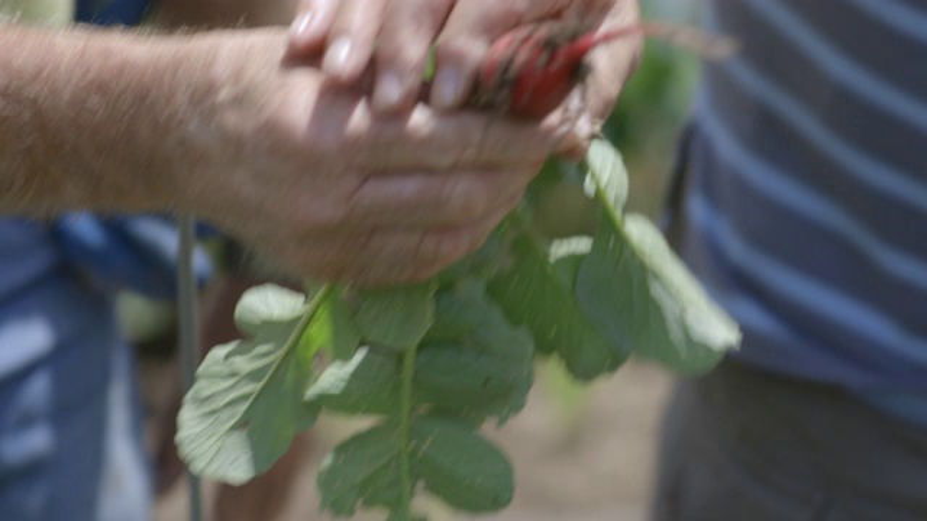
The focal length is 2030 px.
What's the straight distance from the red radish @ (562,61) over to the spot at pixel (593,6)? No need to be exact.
about 5 cm

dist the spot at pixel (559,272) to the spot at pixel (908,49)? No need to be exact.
about 25 cm

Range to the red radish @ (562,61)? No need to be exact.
about 68 cm

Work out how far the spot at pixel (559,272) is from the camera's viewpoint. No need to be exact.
about 74 cm

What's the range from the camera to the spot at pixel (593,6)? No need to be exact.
about 72 cm

